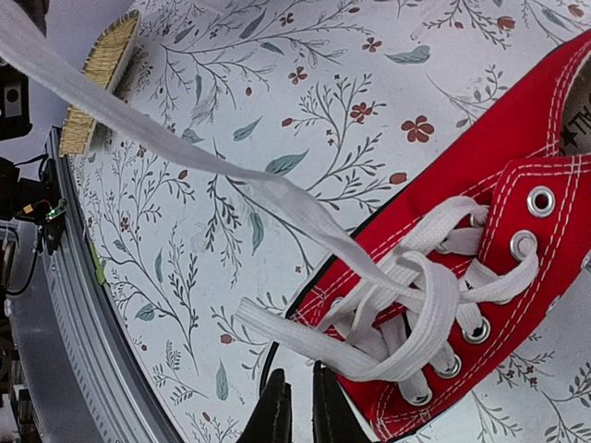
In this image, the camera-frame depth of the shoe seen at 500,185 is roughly 8.5 cm.
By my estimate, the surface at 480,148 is 9.6 cm from the camera.
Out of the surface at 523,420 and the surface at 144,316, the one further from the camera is the surface at 144,316.
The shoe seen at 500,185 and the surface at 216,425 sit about 22.8 cm from each other.
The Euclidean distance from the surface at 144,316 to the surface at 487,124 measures 27.8 cm.
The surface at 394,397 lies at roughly 9.9 cm from the camera.
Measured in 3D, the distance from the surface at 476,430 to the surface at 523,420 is 2.5 cm.
